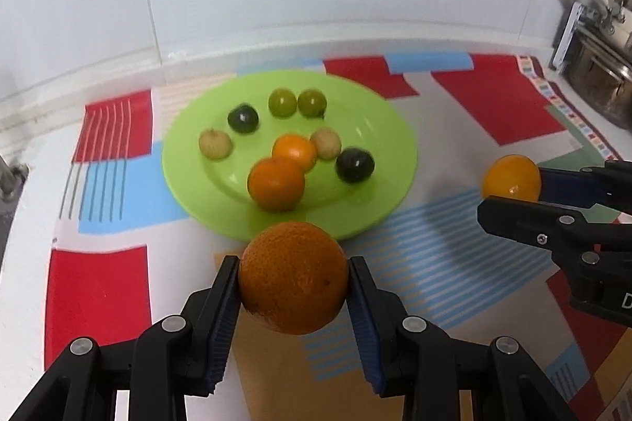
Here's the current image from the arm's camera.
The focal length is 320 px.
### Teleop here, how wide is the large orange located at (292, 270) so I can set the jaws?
~0.035 m

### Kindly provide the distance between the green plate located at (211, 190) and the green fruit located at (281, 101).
~0.114 m

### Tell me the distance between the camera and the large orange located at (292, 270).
~0.093 m

